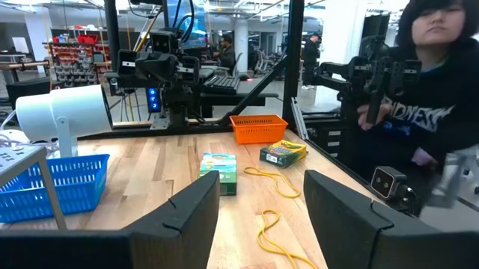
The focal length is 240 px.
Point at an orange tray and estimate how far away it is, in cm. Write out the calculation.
Position in the image: (257, 128)
Endpoints: (233, 130), (285, 128)
Apparent size = sqrt((285 - 233)**2 + (130 - 128)**2) = 52 px
Physical size ~ 14.9 cm
Distance = focal length * physical size / apparent size = 240 * 14.9 / 52 = 68.8 cm
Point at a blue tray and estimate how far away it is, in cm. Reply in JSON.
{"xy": [78, 172], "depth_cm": 45.2}
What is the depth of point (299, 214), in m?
0.39
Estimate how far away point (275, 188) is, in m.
0.46
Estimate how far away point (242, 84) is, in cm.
134.7
